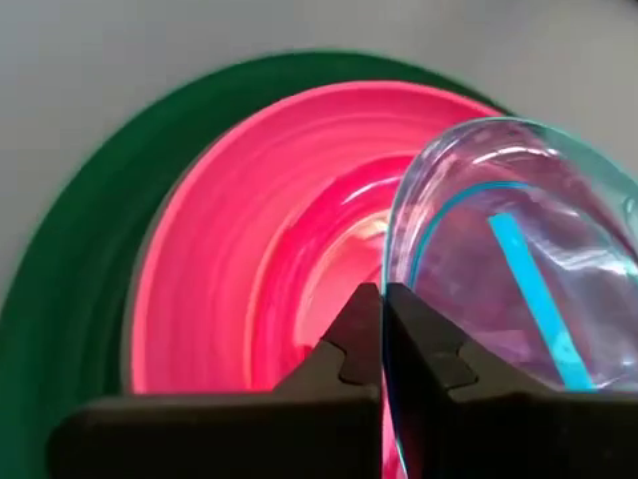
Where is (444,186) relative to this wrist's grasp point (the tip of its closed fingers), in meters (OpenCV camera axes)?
(0.026, -0.036, 0.029)

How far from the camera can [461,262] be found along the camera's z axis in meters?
0.133

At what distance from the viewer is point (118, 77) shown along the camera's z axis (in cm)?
19.2

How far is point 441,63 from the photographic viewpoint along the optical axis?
26.7cm

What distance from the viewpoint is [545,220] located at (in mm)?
149

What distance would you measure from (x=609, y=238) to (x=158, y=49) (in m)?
0.211

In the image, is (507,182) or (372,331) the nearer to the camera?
(372,331)

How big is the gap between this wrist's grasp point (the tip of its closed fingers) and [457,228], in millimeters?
46

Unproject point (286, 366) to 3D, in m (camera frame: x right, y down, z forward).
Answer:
(-0.011, 0.045, 0.151)

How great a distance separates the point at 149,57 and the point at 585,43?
338 millimetres

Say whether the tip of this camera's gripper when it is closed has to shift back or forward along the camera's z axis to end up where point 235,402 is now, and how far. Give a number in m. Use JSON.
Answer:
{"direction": "back", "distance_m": 0.073}

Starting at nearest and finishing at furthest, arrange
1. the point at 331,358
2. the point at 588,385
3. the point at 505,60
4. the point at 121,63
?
the point at 331,358 → the point at 588,385 → the point at 121,63 → the point at 505,60

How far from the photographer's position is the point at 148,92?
193 mm

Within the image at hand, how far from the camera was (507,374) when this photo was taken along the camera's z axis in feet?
0.203

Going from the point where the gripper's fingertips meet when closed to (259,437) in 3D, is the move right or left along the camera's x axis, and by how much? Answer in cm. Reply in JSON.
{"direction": "left", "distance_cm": 2.0}

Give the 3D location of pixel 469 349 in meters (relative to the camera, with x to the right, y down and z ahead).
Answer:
(0.025, 0.018, 0.070)

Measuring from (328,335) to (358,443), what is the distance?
42 mm

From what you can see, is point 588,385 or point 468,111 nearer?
point 588,385

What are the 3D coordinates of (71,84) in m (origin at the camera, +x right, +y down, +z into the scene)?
(-0.104, -0.065, 0.183)

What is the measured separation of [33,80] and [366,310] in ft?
0.576

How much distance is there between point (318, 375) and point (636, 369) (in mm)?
144

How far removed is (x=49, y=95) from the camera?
178mm

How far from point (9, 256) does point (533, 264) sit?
0.589 feet

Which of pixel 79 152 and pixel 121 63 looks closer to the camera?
pixel 79 152

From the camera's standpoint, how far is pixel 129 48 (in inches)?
7.84

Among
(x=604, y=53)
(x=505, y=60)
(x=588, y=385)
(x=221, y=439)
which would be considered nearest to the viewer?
(x=221, y=439)

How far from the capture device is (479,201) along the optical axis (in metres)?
0.141
